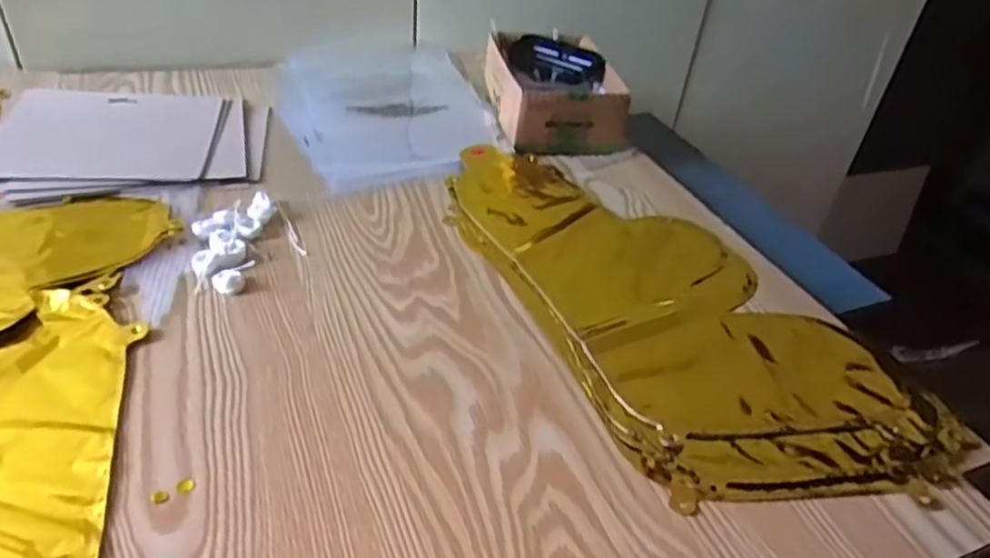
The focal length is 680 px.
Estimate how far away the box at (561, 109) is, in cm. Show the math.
Opposite edges: (487, 93), (629, 93)
Real size: about 16.2 cm
Apparent size = 629 - 487 = 142 px
Depth = focal length * real size / apparent size = 680 * 16.2 / 142 = 77.6 cm
